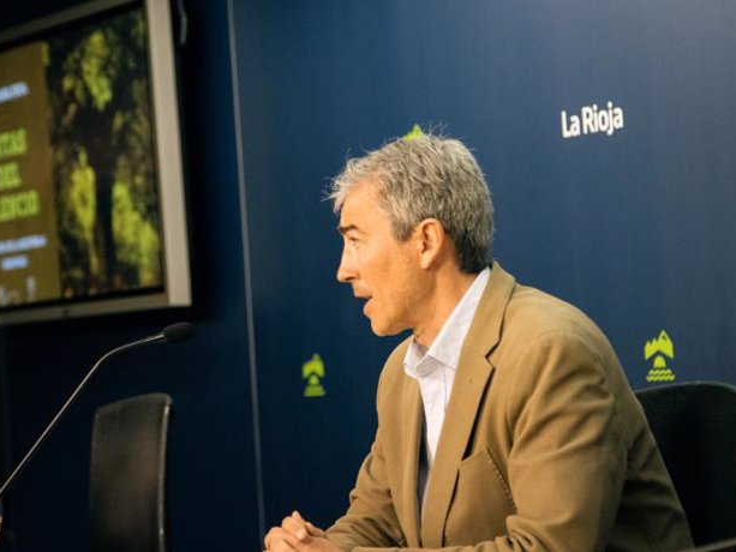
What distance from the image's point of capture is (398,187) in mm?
2243

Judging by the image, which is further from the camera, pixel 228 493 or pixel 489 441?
pixel 228 493

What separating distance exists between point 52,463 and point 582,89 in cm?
288

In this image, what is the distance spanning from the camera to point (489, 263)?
231 cm

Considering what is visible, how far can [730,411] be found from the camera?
2.10 meters

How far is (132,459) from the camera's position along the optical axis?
2.93 m

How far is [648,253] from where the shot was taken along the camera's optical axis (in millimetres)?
3168

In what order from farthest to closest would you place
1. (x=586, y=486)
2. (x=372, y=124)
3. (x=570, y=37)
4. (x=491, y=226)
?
(x=372, y=124), (x=570, y=37), (x=491, y=226), (x=586, y=486)

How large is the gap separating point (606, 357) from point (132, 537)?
4.31 ft

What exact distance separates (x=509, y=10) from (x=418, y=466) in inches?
66.5

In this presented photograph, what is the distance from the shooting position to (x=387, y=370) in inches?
96.5

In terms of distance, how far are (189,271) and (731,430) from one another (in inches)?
105

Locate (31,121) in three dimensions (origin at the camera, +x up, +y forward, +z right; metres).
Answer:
(0.60, 4.99, -1.31)

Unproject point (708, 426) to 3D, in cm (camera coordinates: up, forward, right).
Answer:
(-25, 215, 57)

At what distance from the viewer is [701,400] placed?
85.6 inches

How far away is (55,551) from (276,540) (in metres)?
3.27

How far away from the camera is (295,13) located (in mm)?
4212

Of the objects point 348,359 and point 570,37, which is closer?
point 570,37

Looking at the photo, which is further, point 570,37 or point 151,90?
point 151,90

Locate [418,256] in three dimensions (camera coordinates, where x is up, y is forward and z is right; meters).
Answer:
(0.03, 2.24, 0.09)

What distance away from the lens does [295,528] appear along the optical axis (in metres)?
2.14

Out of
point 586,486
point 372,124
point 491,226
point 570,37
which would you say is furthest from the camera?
point 372,124

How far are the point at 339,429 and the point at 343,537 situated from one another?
5.86ft
